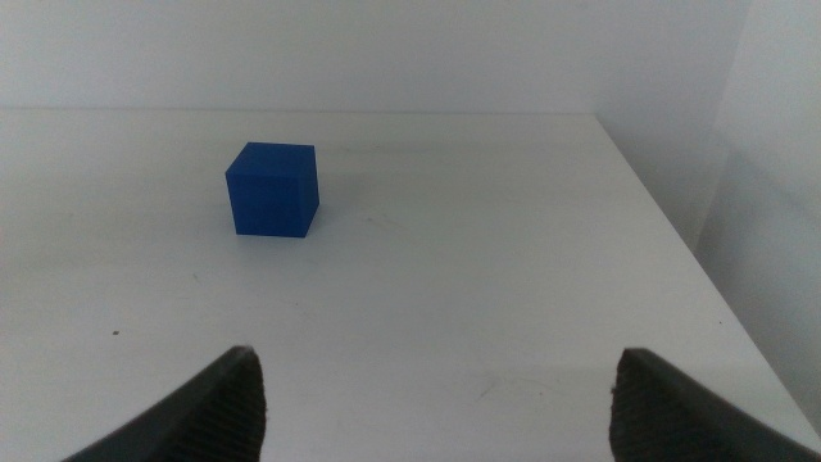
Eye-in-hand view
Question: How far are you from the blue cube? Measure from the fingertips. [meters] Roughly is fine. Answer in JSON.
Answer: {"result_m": 0.31}

